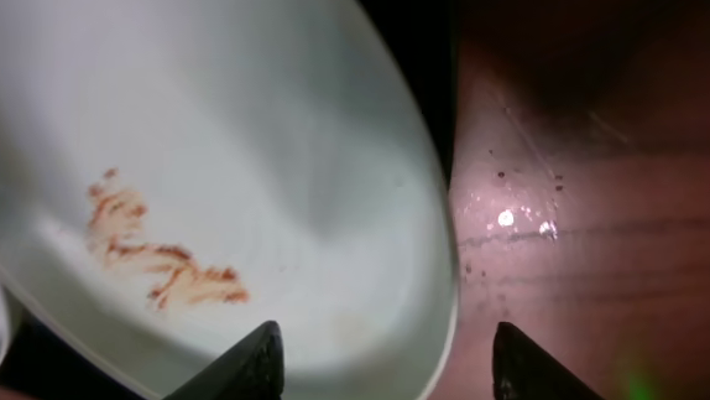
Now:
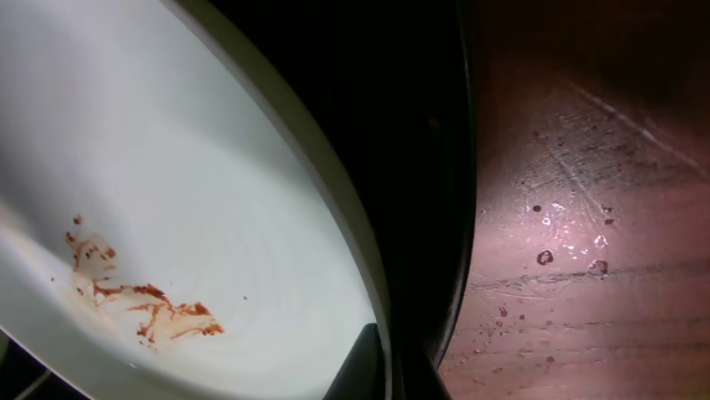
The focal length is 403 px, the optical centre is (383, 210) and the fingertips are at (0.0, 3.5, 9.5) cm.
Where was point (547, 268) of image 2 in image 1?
[507, 228]
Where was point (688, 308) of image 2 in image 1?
[618, 265]
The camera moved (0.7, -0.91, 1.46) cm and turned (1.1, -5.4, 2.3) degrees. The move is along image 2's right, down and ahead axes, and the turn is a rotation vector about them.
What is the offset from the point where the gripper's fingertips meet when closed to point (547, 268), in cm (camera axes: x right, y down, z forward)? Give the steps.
In image 1: (507, 228)
Lens distortion: small
With the camera's turn undone = (507, 228) rotated by (-1.1, 5.4, -2.3) degrees = (551, 231)
Disparity in y = 231 − 268 = -37 px
Pixels from centre = 231 − 210 = 21 px
Depth = (focal length × move down − pixels from centre × move ahead) ÷ disparity = (403 × (-0.91) − 21 × 1.46) ÷ (-37) = (-366.73 − 30.66) ÷ (-37) = -397.39 ÷ (-37) = 10.7 cm
Right of the camera = (x − centre x) × depth ÷ focal length = (547 − 383) × 10.7 ÷ 403 = 4.4 cm
Down from the camera = (y − centre y) × depth ÷ focal length = (268 − 210) × 10.7 ÷ 403 = 1.5 cm
Offset = (right, down, depth) − fingertips = (4.4, 1.5, 10.7) − (0.0, 3.5, 9.5) = (4.4, -2.0, 1.2) cm
Between the fingers? no
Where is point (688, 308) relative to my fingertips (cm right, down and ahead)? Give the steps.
In image 1: (618, 265)
Lens distortion: small
With the camera's turn undone = (618, 265) rotated by (-1.1, 5.4, -2.3) degrees = (675, 266)
Disparity in y = 266 − 308 = -42 px
Pixels from centre = 266 − 210 = 56 px
Depth = (focal length × move down − pixels from centre × move ahead) ÷ disparity = (403 × (-0.91) − 56 × 1.46) ÷ (-42) = (-366.73 − 81.76) ÷ (-42) = -448.49 ÷ (-42) = 10.7 cm
Right of the camera = (x − centre x) × depth ÷ focal length = (688 − 383) × 10.7 ÷ 403 = 8.1 cm
Down from the camera = (y − centre y) × depth ÷ focal length = (308 − 210) × 10.7 ÷ 403 = 2.6 cm
Offset = (right, down, depth) − fingertips = (8.1, 2.6, 10.7) − (0.0, 3.5, 9.5) = (8.1, -0.9, 1.2) cm
Between the fingers? no
